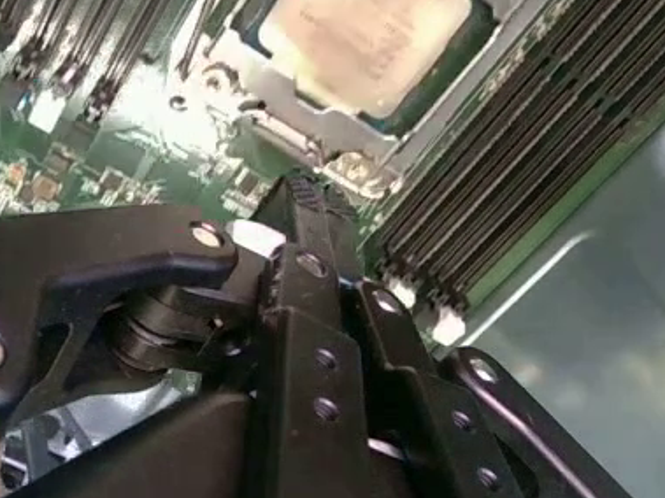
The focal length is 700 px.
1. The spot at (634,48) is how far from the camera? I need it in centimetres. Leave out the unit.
19.4
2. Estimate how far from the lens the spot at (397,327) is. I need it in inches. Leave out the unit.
4.9
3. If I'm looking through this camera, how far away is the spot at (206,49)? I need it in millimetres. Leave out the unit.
182
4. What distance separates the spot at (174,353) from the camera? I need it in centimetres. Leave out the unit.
10.7
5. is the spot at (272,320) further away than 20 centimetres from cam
Nope
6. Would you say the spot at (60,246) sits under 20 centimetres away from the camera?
Yep
